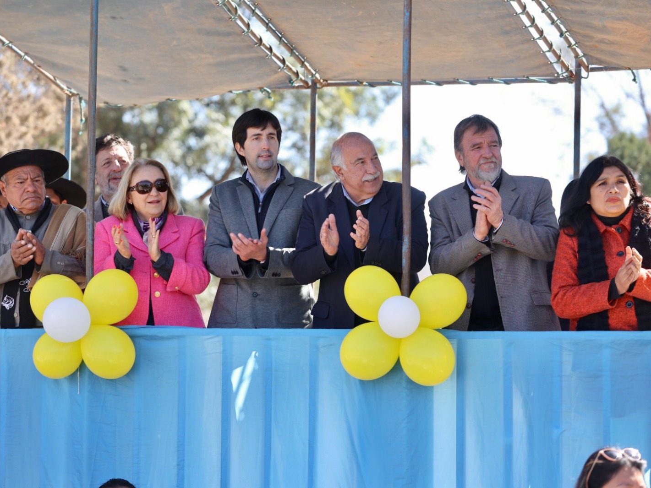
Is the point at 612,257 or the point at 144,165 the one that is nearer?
the point at 612,257

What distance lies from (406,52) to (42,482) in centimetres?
262

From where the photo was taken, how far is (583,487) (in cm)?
585

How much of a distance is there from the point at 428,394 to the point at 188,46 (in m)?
5.01

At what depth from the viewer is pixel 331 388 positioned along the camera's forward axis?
7.45 metres

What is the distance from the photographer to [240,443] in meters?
7.63

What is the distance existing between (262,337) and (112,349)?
25.8 inches

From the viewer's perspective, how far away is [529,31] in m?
10.8

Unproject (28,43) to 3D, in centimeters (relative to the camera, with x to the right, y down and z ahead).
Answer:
(-198, -134, 1175)

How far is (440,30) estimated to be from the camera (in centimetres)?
1093

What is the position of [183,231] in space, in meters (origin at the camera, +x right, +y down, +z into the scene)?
(-0.75, -0.07, 9.32)

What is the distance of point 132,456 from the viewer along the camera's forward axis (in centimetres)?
790

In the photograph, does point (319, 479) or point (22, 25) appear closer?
point (319, 479)

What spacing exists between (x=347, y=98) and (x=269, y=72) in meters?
27.5

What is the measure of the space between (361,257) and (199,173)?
27.8 meters

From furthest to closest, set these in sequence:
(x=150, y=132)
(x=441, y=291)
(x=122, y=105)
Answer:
1. (x=150, y=132)
2. (x=122, y=105)
3. (x=441, y=291)

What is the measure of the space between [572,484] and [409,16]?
2.20 metres

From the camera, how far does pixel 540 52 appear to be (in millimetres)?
11415

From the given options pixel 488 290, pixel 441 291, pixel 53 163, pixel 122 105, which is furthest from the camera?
pixel 122 105

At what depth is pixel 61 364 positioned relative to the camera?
784cm

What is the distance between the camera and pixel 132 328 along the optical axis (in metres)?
8.00

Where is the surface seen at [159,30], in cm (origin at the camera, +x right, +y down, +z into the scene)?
(-105, -136, 1120)
